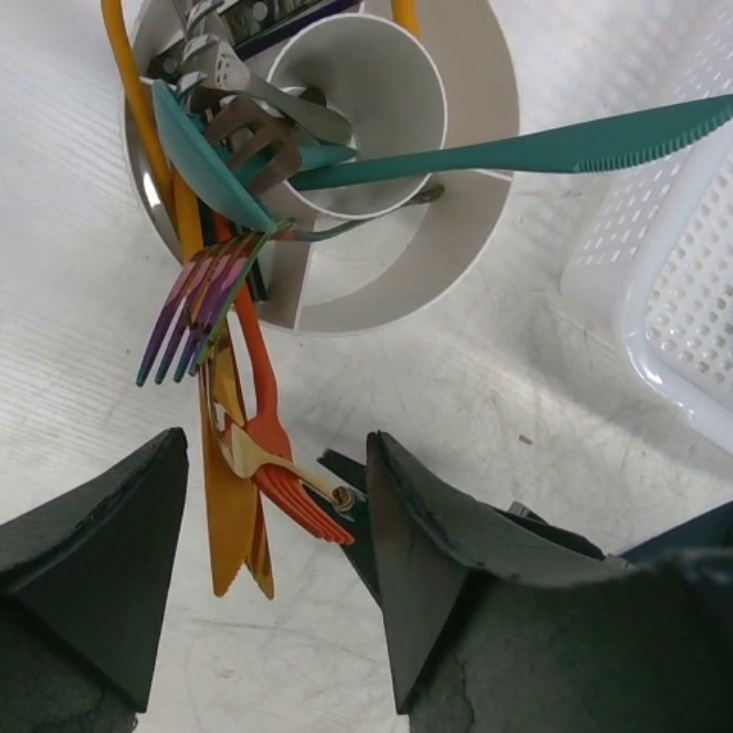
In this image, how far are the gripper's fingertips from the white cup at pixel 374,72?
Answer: Straight-line range from the fingertips to the white cup at pixel 374,72: 14.5 cm.
